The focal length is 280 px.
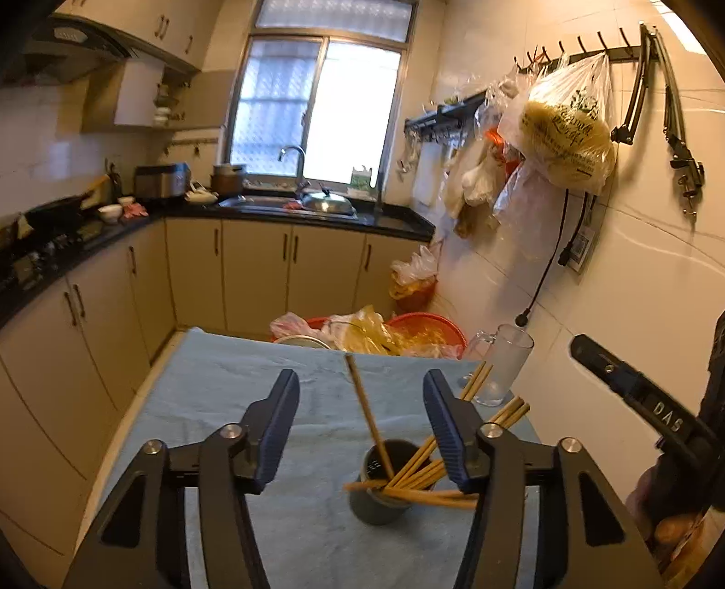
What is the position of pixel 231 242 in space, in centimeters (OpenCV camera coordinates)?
(-65.9, -26.3, 130.7)

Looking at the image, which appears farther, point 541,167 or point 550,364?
point 550,364

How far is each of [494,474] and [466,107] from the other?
119.2 cm

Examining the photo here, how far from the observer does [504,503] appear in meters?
0.050

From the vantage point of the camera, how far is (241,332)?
5.098ft

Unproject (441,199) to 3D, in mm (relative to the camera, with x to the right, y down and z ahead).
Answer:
(385, -467, 1295)

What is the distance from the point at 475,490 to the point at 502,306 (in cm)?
82.4

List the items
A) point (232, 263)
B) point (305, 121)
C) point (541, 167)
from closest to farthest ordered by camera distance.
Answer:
point (541, 167) → point (232, 263) → point (305, 121)

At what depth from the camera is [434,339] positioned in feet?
3.099

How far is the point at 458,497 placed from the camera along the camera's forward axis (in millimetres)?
181

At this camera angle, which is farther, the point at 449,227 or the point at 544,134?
the point at 449,227

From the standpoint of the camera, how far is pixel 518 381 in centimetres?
66.3

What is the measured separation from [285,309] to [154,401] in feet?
3.876

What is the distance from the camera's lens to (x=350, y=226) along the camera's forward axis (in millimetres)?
1345

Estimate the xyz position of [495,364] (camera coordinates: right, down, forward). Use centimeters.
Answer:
(24.2, 12.6, 46.4)

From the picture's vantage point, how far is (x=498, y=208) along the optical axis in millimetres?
620

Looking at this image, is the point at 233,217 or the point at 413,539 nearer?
the point at 413,539

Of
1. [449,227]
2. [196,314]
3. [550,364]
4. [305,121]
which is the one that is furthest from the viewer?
[305,121]

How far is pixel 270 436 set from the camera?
77mm

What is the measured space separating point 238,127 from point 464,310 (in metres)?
1.836

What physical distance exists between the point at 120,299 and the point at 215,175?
3.047 feet

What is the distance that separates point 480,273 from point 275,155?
5.095ft

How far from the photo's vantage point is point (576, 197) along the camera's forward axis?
49.8 cm
